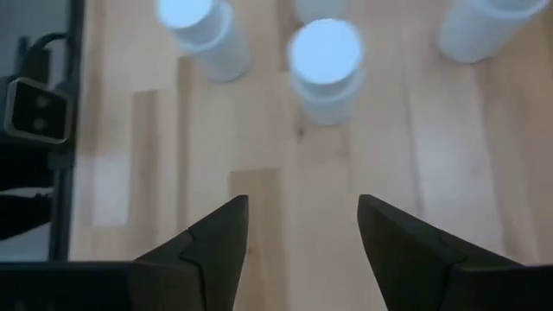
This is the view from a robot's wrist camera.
Once the image is turned upside down by a half-turn rotation, is the bottle at pixel (199, 20) on the left or right of the round cap at pixel (325, 48)? -> right
After mirroring the image left-to-right, would the bottle at pixel (199, 20) sit to the right or left of the round cap at pixel (325, 48)? -> right
